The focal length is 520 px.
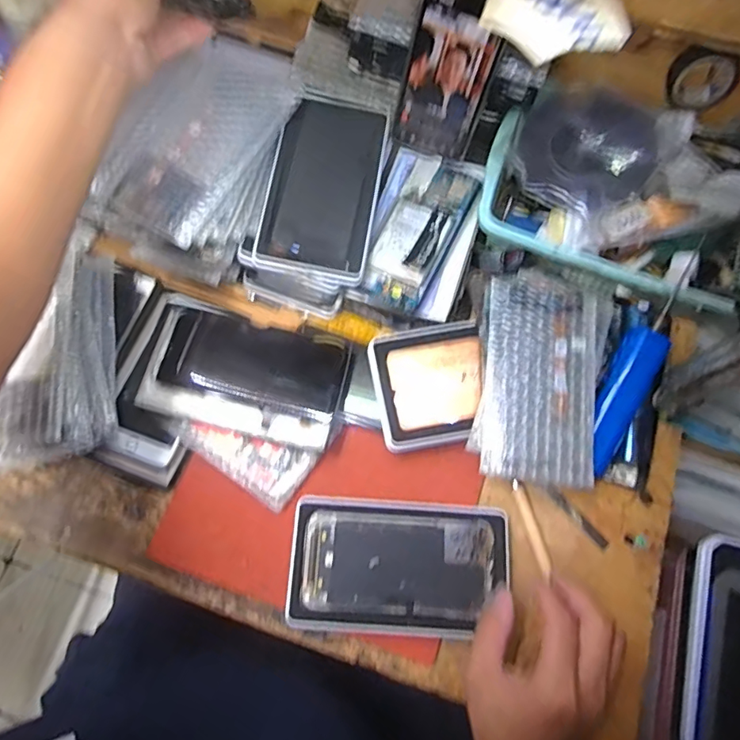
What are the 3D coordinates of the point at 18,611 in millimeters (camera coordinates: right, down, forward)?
(-671, 460, 993)

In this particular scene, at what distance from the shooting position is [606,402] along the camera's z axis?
0.453 m

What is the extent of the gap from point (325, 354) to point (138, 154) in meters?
0.240

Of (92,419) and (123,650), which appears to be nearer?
(92,419)

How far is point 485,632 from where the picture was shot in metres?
0.375

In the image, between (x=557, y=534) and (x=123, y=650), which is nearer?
(x=557, y=534)

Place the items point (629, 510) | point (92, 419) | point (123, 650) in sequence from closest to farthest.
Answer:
point (92, 419) < point (629, 510) < point (123, 650)

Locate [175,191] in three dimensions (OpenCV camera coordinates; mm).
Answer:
(-168, -154, 449)

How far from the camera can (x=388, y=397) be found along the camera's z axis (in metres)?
0.458

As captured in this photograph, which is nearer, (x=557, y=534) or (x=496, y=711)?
(x=496, y=711)

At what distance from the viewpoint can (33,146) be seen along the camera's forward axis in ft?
1.032

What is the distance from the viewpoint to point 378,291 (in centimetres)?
48.3

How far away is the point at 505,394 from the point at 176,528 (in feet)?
0.994

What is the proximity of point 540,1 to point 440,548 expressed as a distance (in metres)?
0.390

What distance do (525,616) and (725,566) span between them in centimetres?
17.7

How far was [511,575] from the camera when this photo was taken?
44.3 cm

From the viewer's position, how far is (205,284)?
50.1 cm

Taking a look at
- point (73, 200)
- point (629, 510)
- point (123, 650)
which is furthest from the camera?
point (123, 650)

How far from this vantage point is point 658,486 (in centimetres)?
47.8

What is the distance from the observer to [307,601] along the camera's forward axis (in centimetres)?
42.0

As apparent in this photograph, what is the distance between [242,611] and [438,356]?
27.4 centimetres

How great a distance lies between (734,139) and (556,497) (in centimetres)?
39.4

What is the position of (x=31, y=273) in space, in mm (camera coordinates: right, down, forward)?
(-205, -58, 315)
